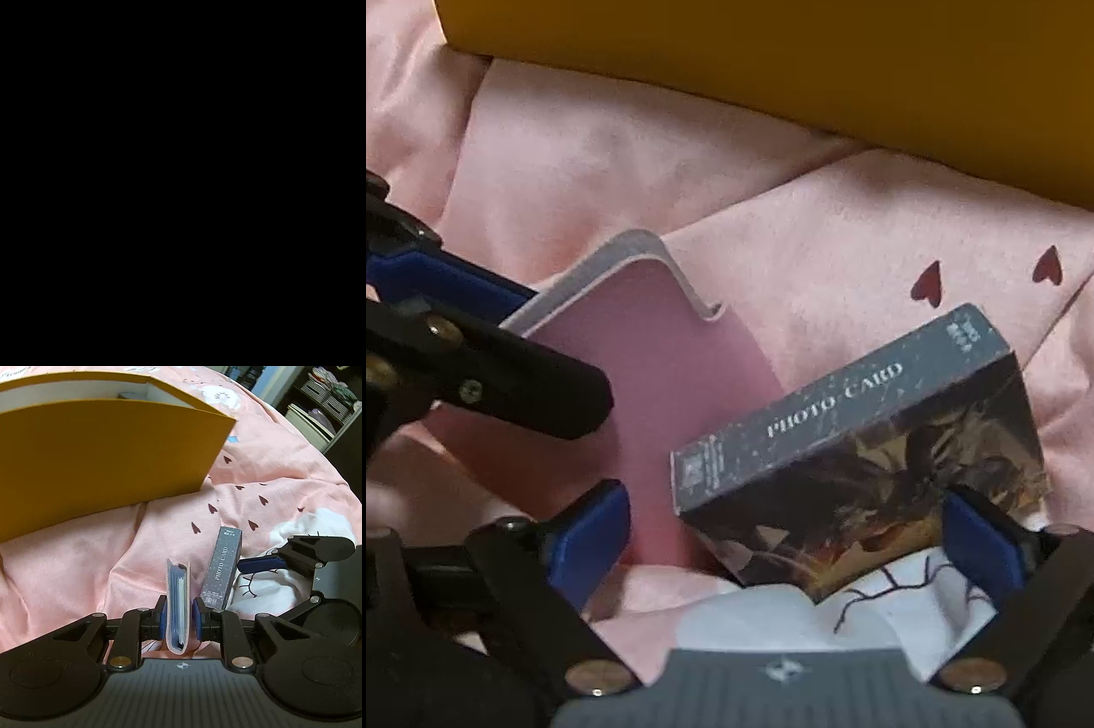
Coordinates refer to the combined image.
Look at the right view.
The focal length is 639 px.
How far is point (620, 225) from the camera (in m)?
0.228
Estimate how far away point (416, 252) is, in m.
0.125
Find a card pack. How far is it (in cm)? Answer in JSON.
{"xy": [859, 459], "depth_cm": 13.7}
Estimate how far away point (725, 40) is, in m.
0.206
